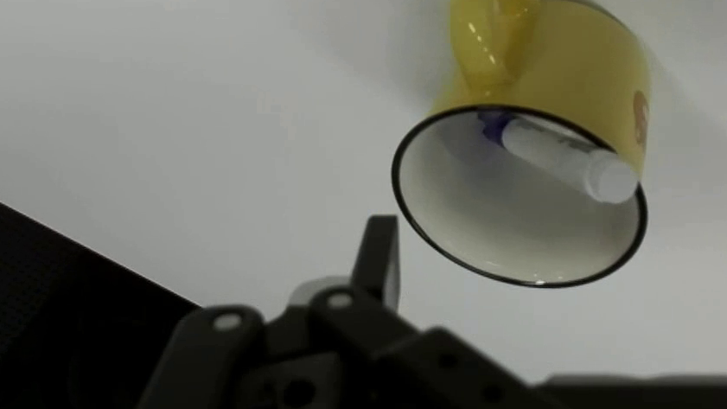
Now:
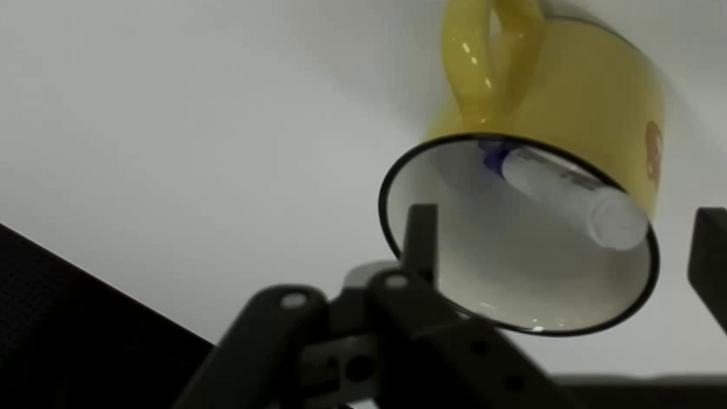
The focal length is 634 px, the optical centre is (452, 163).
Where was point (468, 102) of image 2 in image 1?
[474, 77]
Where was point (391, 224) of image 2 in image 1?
[402, 191]
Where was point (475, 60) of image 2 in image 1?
[480, 39]
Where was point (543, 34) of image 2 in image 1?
[538, 13]
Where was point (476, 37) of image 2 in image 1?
[481, 18]
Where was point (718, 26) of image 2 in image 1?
[697, 3]
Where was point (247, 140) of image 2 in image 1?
[255, 118]
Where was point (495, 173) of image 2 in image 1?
[495, 142]
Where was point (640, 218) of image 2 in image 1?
[630, 177]
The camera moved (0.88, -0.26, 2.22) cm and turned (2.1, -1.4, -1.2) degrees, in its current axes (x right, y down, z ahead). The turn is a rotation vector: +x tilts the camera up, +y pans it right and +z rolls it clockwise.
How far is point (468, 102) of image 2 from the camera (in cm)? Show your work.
Match in image 1: (474, 77)
Lens distortion: small
With the camera's turn undone = (474, 77) rotated by (-2.1, 1.4, 1.2) degrees = (491, 101)
Parallax in x = 491 - 468 = 23 px
Pixels from centre = 491 - 452 = 39 px
Depth = (focal length · move right - pixels from centre · move ahead) / parallax = (634 · 0.88 - 39 · 2.22) / 23 = (557.92 - 86.58) / 23 = 471.34 / 23 = 20.5 cm
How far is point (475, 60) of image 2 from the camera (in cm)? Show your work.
Match in image 1: (480, 39)
Lens distortion: small
With the camera's turn undone = (480, 39) rotated by (-2.1, 1.4, 1.2) degrees = (498, 64)
Parallax in x = 498 - 475 = 23 px
Pixels from centre = 498 - 452 = 46 px
Depth = (focal length · move right - pixels from centre · move ahead) / parallax = (634 · 0.88 - 46 · 2.22) / 23 = (557.92 - 102.12) / 23 = 455.8 / 23 = 19.8 cm
